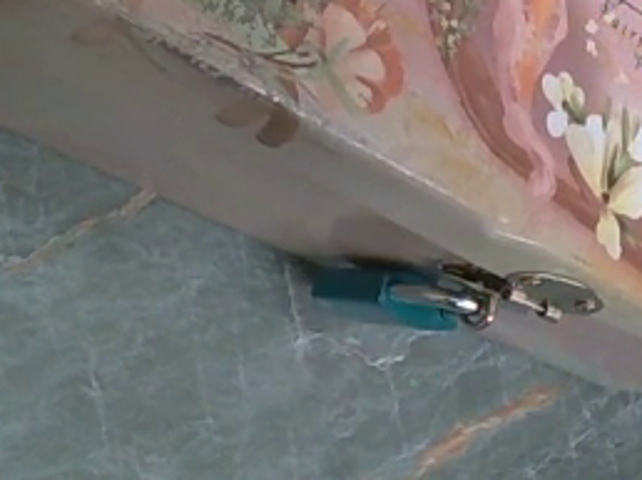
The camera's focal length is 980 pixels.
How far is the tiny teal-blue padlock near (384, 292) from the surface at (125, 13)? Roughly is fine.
11 cm
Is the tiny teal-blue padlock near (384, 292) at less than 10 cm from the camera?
nope
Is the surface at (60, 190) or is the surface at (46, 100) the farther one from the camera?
the surface at (60, 190)
